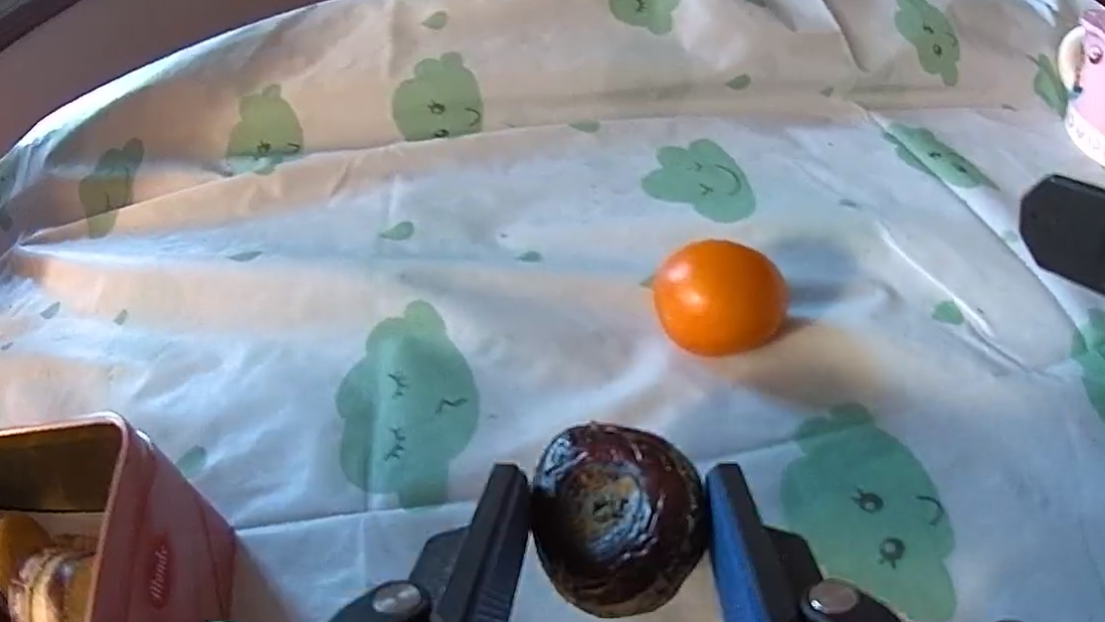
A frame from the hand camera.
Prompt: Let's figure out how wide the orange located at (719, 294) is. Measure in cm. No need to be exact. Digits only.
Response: 4

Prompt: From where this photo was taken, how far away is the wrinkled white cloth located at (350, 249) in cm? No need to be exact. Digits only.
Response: 22

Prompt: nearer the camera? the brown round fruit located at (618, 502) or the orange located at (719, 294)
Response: brown round fruit

